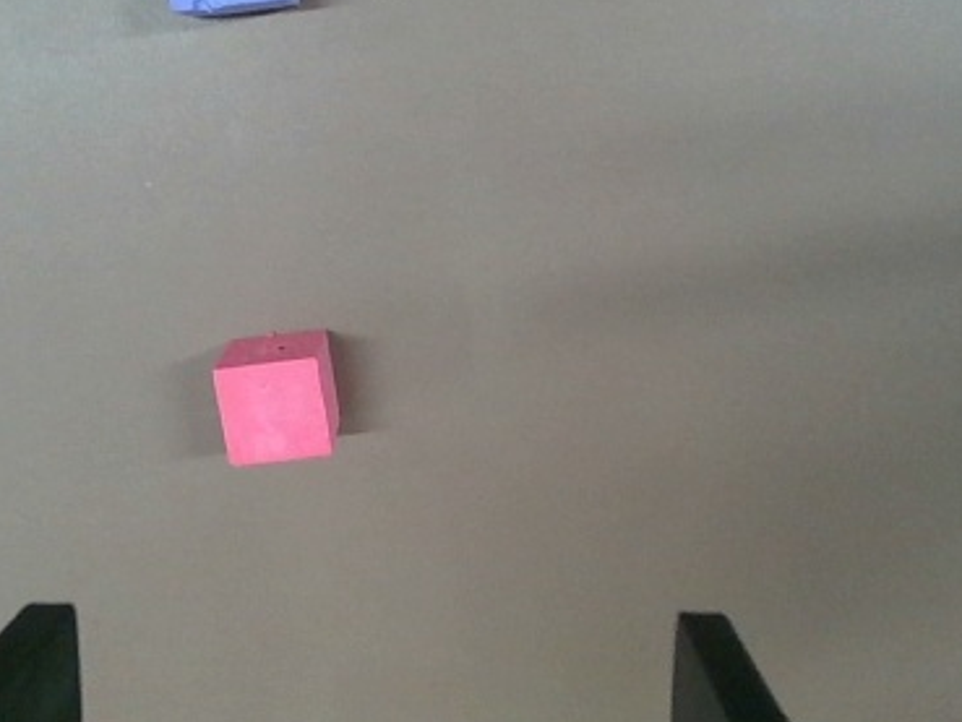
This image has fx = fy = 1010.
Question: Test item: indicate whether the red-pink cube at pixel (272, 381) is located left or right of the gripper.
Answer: left

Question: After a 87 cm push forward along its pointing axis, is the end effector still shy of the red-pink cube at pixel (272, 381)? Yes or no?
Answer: no

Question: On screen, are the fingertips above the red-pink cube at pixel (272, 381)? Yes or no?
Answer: no

